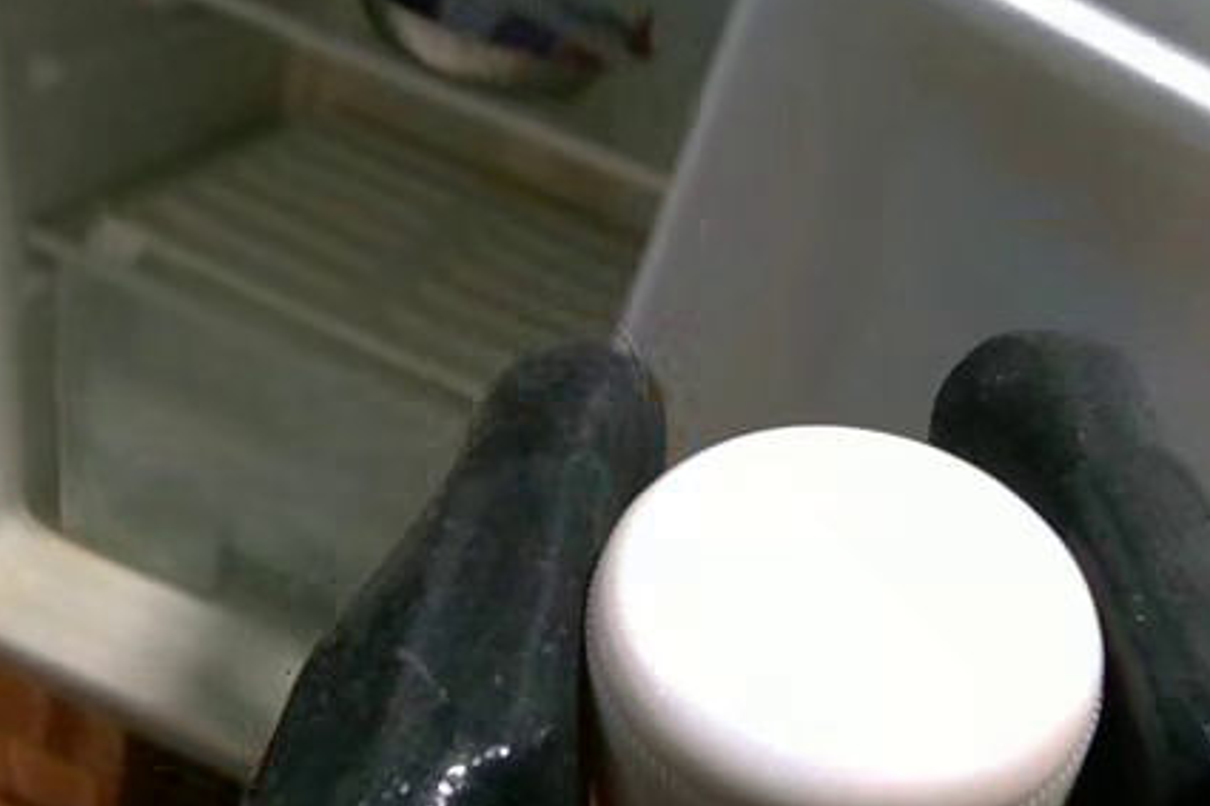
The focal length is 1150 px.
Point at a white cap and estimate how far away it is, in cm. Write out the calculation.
Pixel: (844, 633)
Endpoints: (591, 609), (1060, 801)
Size in pixels = sqrt((1060 - 591)**2 + (801 - 609)**2) = 507 px
True size ~ 2.7 cm
Distance = focal length * true size / size in pixels = 1150 * 2.7 / 507 = 6.1 cm
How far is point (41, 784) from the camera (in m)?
0.784
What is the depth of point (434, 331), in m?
0.662
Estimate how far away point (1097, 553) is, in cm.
6.8
